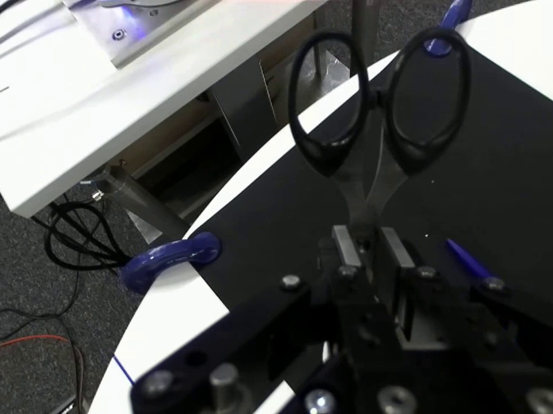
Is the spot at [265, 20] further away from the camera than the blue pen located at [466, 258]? Yes.
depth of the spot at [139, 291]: Approximately 15.6 in.
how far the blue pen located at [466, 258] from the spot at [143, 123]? Approximately 13.8 in.
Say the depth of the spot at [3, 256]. Approximately 49.3 in.
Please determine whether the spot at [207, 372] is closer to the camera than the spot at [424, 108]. Yes.
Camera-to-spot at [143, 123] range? Approximately 17.0 in.
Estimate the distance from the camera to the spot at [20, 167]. Approximately 16.6 in.
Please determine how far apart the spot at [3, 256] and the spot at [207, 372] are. Approximately 56.6 in.
